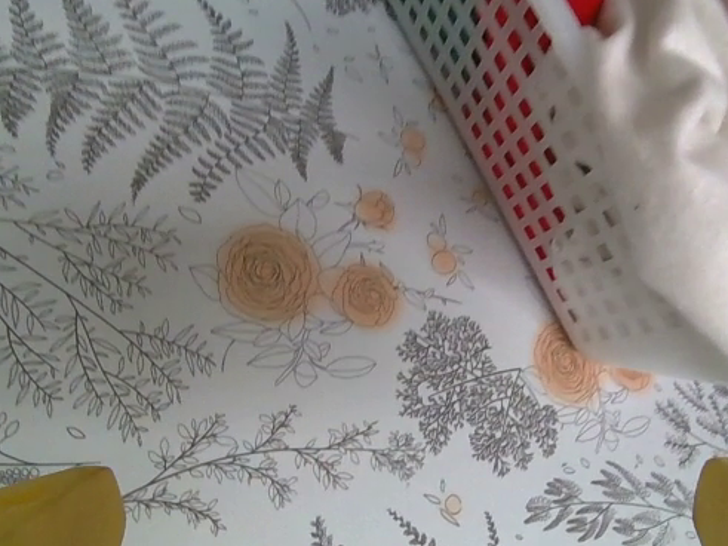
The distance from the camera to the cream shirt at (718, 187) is 143 mm.
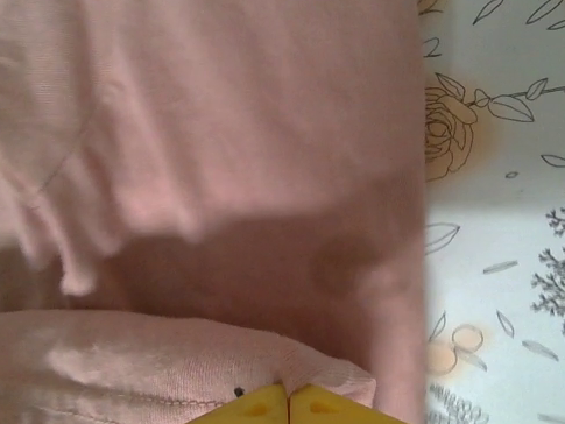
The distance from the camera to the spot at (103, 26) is 137 mm.
